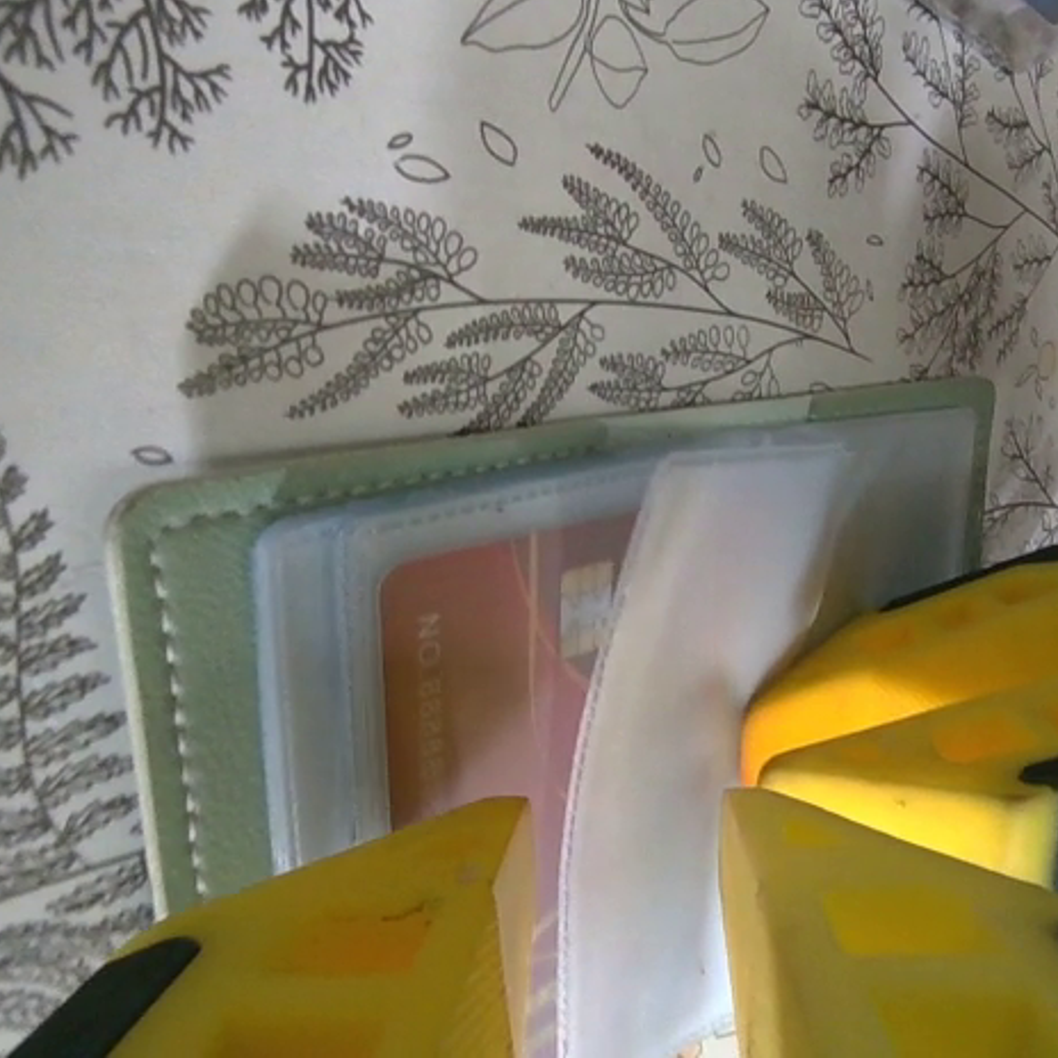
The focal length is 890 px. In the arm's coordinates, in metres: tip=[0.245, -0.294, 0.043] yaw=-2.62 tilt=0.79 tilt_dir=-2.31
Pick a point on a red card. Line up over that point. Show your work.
Red card: pixel (479, 671)
Spot straight below the gripper: (520, 773)
Error right in the picture ≈ -0.005 m
Error up in the picture ≈ 0.015 m
Picture right, in the arm's axes = (cos(yaw), sin(yaw)) = (cos(-2.62), sin(-2.62)) = (-0.867, -0.498)
Picture up, in the arm's axes = (-sin(yaw), cos(yaw)) = (0.498, -0.867)
Move = error right · picture right + error up · picture up = -0.005 · (-0.867, -0.498) + 0.015 · (0.498, -0.867) = (0.012, -0.011) m
Goal = tip + move = (0.245, -0.294) + (0.012, -0.011) = (0.257, -0.305) m
Distance to move = √(0.012² + (-0.011)²) = 0.016 m
Lined up before moving (within 0.02 m)? 0.016 < 0.02, so yes
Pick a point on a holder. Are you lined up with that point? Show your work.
Holder: pixel (194, 625)
Spot straight below the gripper: (520, 773)
Error right in the picture ≈ -0.033 m
Error up in the picture ≈ 0.027 m
Picture right, in the arm's axes = (cos(yaw), sin(yaw)) = (cos(-2.62), sin(-2.62)) = (-0.867, -0.498)
Picture up, in the arm's axes = (-sin(yaw), cos(yaw)) = (0.498, -0.867)
Move = error right · picture right + error up · picture up = -0.033 · (-0.867, -0.498) + 0.027 · (0.498, -0.867) = (0.042, -0.007) m
Goal = tip + move = (0.245, -0.294) + (0.042, -0.007) = (0.287, -0.301) m
Distance to move = √(0.042² + (-0.007)²) = 0.043 m
Lined up (within 0.02 m)? 0.043 ≥ 0.02, so no
